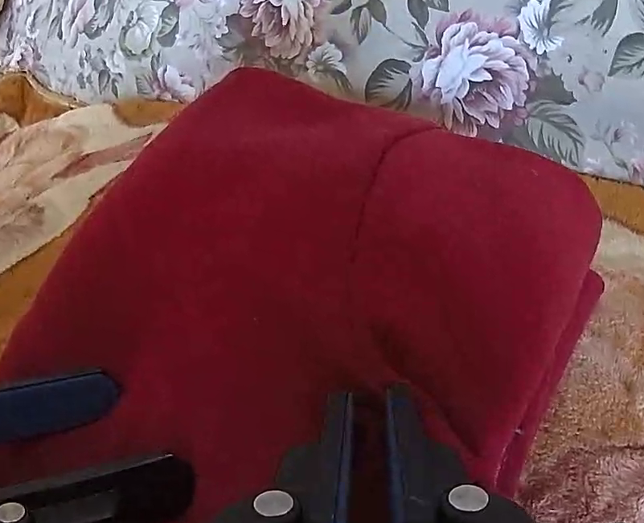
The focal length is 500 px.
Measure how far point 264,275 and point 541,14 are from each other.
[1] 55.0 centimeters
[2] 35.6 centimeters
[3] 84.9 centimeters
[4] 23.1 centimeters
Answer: 4
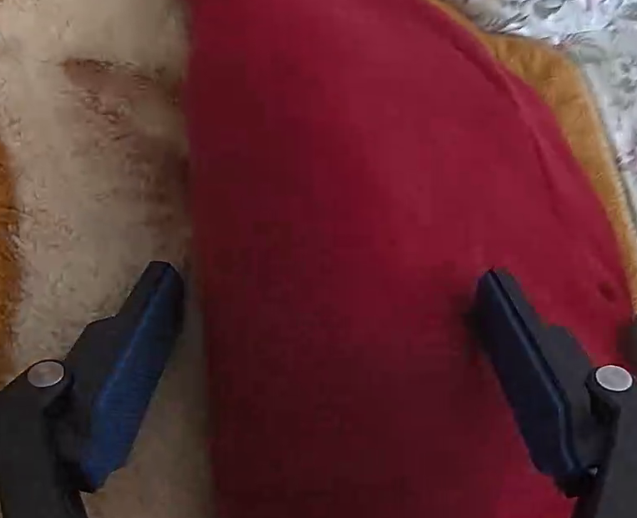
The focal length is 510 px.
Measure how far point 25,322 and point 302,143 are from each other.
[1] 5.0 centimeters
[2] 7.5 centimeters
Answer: 2
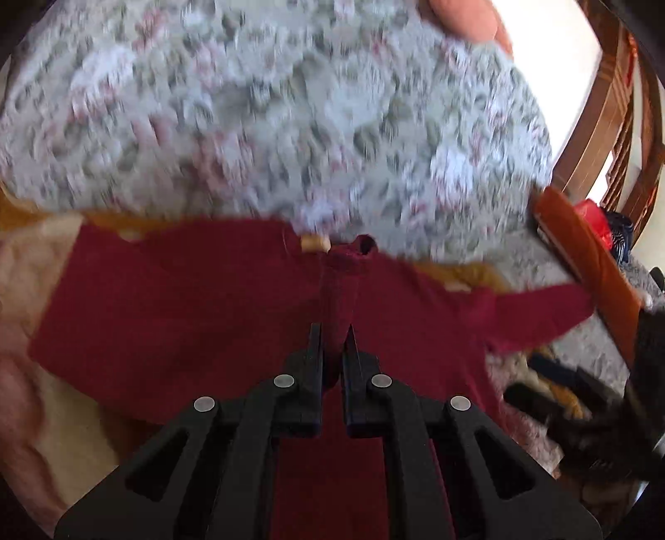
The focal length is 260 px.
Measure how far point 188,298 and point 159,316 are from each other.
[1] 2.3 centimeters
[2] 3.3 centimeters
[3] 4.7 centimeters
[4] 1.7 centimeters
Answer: 2
